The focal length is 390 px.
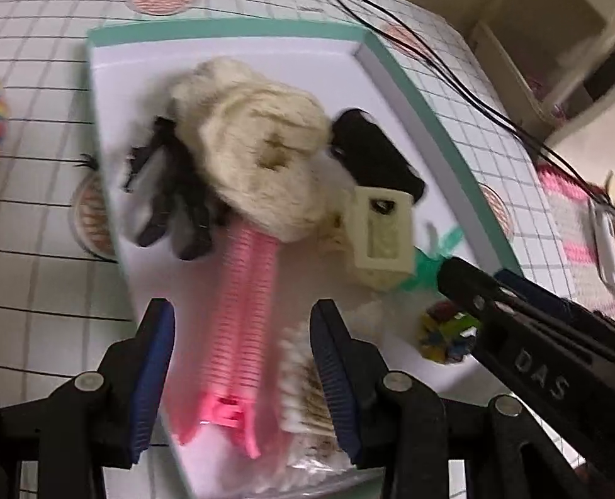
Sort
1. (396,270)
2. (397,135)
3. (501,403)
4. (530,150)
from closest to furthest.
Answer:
(501,403) < (396,270) < (397,135) < (530,150)

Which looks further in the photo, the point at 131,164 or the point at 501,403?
the point at 131,164

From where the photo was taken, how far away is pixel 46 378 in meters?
0.139

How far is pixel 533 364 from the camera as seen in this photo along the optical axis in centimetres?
9.9

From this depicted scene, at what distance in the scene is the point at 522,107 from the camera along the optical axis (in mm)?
441

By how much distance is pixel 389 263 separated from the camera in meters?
0.195

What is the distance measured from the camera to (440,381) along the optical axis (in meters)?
0.213

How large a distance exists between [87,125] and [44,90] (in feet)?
0.153

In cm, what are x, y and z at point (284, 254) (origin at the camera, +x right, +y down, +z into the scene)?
(-1.2, 0.3, 20.8)

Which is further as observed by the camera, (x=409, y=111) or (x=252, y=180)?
(x=409, y=111)

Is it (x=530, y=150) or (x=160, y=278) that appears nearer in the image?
(x=160, y=278)

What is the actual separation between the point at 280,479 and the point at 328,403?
0.068 m

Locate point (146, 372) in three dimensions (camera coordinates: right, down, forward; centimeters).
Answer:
(-3.6, 2.9, 8.0)

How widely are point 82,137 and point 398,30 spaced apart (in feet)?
1.156

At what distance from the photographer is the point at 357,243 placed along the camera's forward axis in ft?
0.650

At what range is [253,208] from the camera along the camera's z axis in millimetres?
163

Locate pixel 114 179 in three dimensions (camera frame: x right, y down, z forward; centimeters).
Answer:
(-10.1, -3.6, 18.4)

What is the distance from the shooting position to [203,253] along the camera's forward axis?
17.9cm

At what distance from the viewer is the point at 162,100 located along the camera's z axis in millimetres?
219

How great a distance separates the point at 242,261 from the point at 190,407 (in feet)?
0.225

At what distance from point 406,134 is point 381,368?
0.240 meters

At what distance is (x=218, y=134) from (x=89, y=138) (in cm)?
9.9

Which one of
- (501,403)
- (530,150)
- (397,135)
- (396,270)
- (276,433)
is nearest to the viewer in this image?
(501,403)
